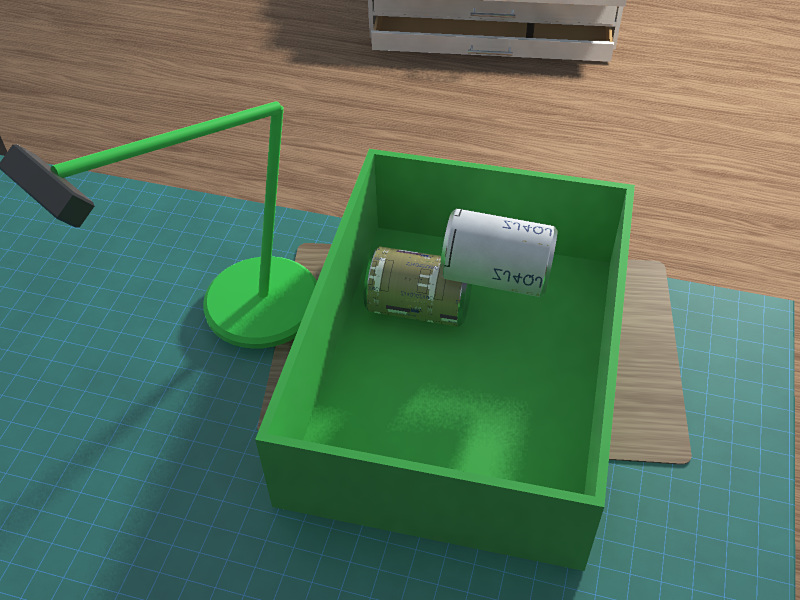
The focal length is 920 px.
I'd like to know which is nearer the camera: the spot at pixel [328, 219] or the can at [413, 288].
can at [413, 288]
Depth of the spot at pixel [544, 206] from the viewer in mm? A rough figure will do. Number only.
1044
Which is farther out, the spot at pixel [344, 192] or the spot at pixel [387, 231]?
spot at pixel [344, 192]
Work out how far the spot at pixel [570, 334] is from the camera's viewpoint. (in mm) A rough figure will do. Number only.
1015
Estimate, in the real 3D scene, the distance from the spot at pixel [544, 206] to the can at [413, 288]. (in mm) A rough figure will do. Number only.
188
